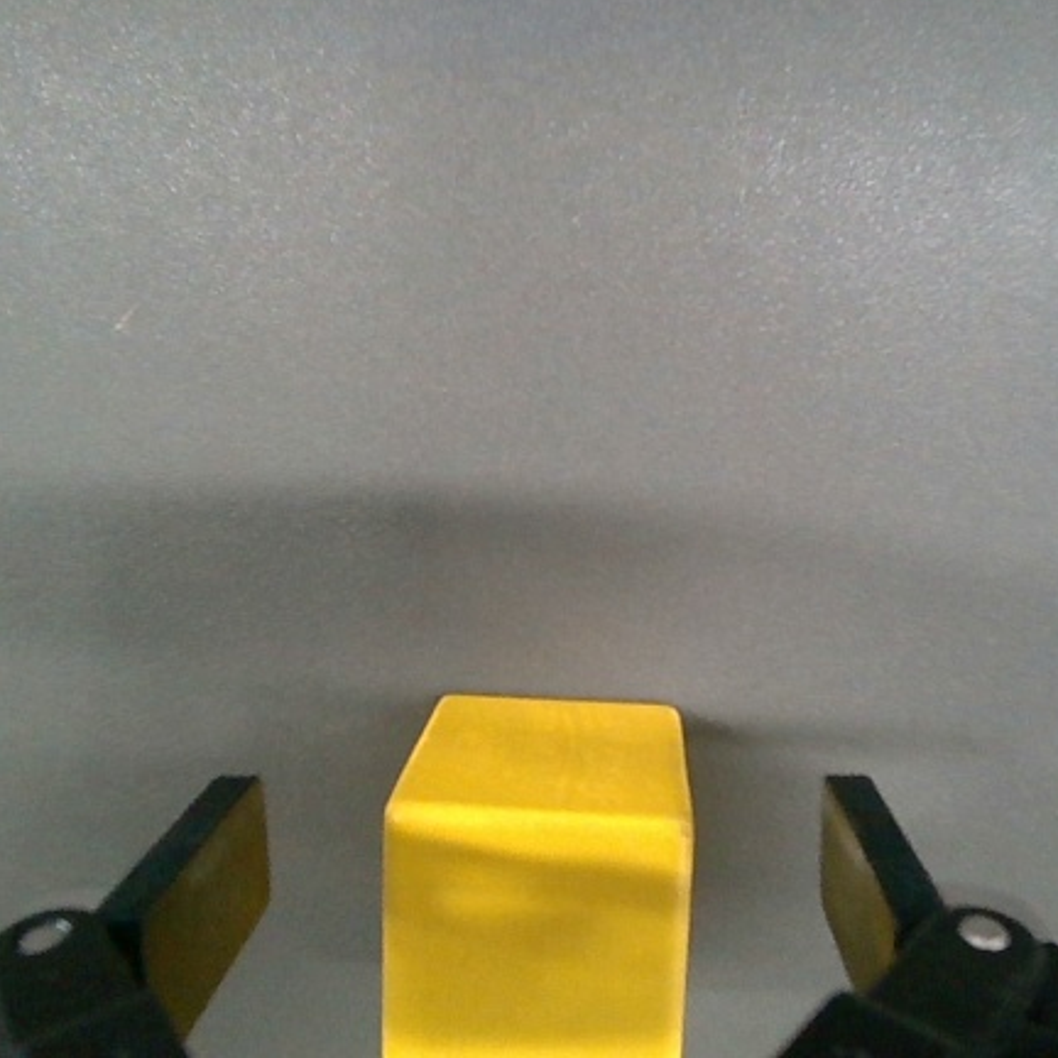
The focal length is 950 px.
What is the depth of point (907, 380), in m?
0.19
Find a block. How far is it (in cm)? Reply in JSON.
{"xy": [537, 882], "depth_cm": 13.9}
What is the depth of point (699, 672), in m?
0.19
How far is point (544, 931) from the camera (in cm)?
14.0
